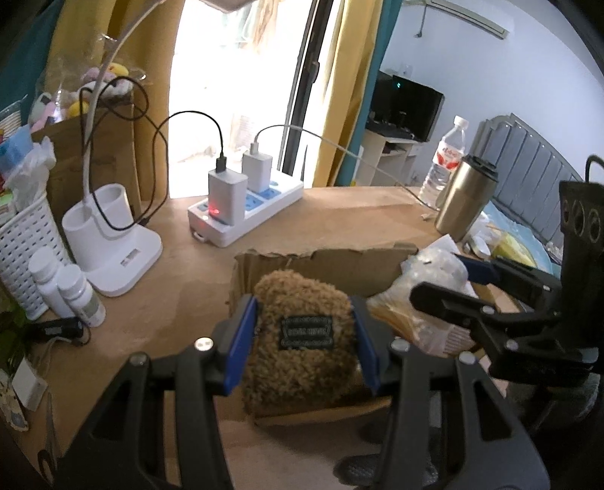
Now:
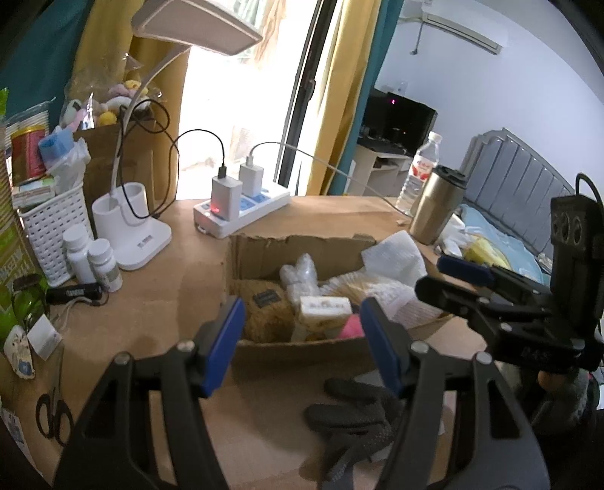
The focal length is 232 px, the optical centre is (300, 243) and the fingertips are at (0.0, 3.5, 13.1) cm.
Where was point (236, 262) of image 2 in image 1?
[245, 287]
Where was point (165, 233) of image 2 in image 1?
[155, 245]
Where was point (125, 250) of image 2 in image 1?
[106, 271]
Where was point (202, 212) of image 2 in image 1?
[198, 215]
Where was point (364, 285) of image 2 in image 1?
[410, 309]
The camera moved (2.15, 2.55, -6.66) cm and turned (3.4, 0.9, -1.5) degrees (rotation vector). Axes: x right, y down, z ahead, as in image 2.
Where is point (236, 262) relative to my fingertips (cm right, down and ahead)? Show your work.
In image 1: (245, 287)
Lens distortion: small
With the camera's turn undone = (245, 287) rotated by (-3.4, -0.9, 1.5) degrees = (239, 300)
Parallax in y = 300 - 262 = 38 px
Pixels from centre = 300 - 243 = 57 px
Depth = (focal length * move down - pixels from centre * move ahead) / parallax = (232 * 2.55 - 57 * (-6.66)) / 38 = (591.6 - (-379.62)) / 38 = 971.22 / 38 = 25.6 cm
Right of the camera ~ -7.3 cm
Down from the camera ~ 2.2 cm
From the fingertips = (right, down, depth) - fingertips = (-7.3, 2.2, 25.6) - (0.0, 3.5, 13.1) = (-7.3, -1.3, 12.5) cm
Would the fingertips close on that exact spot? no
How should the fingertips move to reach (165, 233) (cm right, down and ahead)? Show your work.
In image 1: (155, 245)
Lens distortion: large, but it mostly cancels out here
With the camera's turn undone = (155, 245) rotated by (-3.4, -0.9, 1.5) degrees = (149, 255)
Parallax in y = 255 - 233 = 22 px
Pixels from centre = 255 - 243 = 12 px
Depth = (focal length * move down - pixels from centre * move ahead) / parallax = (232 * 2.55 - 12 * (-6.66)) / 22 = (591.6 - (-79.92)) / 22 = 671.52 / 22 = 30.5 cm
Right of the camera ~ -20.1 cm
Down from the camera ~ -1.5 cm
From the fingertips = (right, down, depth) - fingertips = (-20.1, -1.5, 30.5) - (0.0, 3.5, 13.1) = (-20.1, -5.0, 17.4) cm
Would the fingertips close on that exact spot? no
